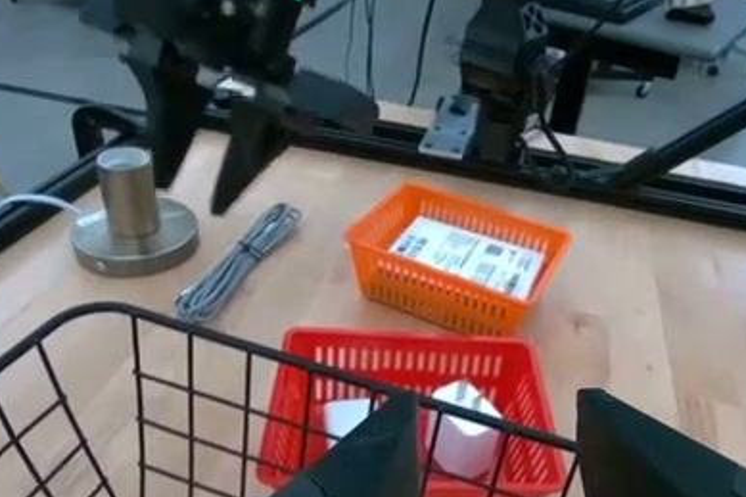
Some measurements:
Moving straight along its axis, the tool tip reaches the level of the printed card seen at (466, 254) after 38.9 centimeters.
